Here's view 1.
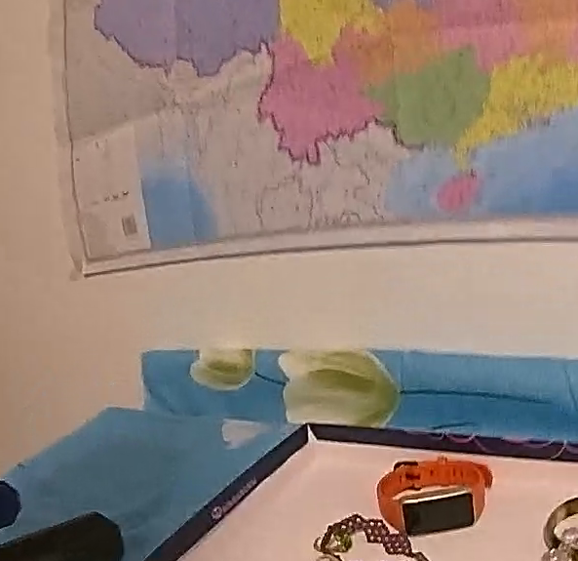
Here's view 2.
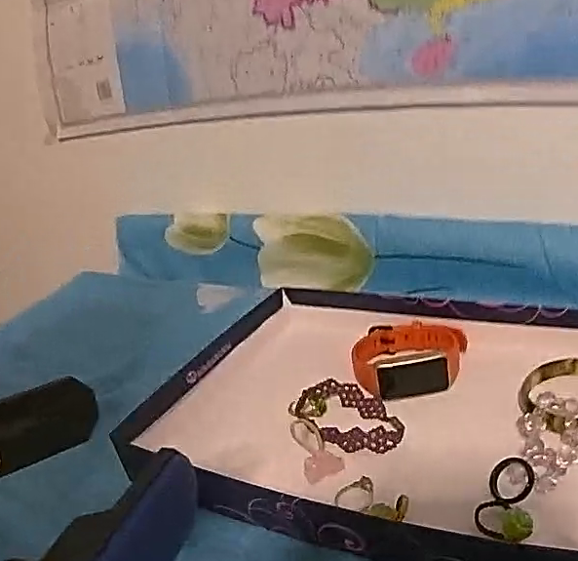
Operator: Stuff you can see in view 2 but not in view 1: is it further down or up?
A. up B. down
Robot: B
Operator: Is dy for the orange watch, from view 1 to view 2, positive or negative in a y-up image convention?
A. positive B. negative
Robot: A
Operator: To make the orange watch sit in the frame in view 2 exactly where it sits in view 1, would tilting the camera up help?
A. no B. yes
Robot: B
